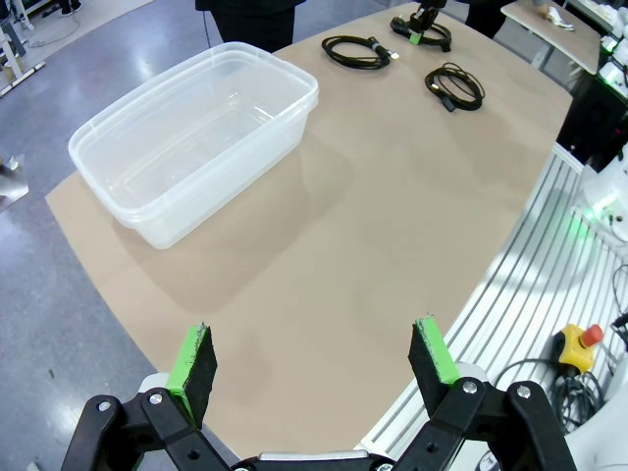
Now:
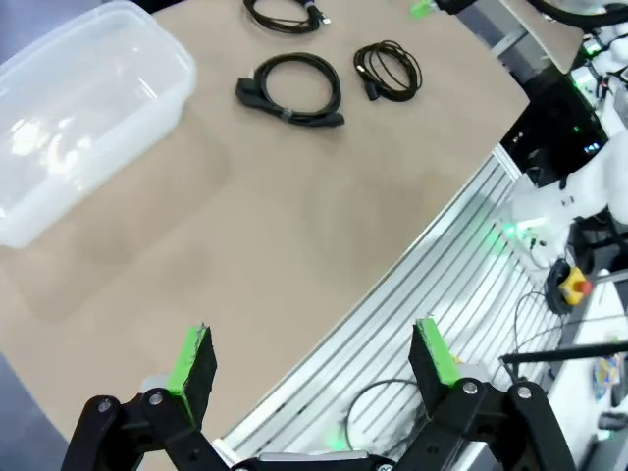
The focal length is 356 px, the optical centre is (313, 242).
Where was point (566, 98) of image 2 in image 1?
[602, 99]
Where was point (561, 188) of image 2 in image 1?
[620, 160]
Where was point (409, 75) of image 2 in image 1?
[472, 89]
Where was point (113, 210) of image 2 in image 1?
[254, 211]
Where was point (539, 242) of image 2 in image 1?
[616, 218]
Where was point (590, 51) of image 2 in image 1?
[609, 49]
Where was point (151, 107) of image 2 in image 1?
[289, 110]
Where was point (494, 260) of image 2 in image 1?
[582, 243]
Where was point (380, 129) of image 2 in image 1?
[463, 131]
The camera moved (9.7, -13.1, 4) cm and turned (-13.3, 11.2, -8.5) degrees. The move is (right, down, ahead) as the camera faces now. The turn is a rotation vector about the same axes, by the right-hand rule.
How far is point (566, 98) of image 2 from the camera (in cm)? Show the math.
In image 1: (602, 99)
Lens distortion: too large to triangulate
Estimated depth ~ 135.8 cm
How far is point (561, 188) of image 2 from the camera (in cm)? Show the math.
In image 1: (620, 160)
Lens distortion: too large to triangulate
Estimated depth ~ 70.1 cm
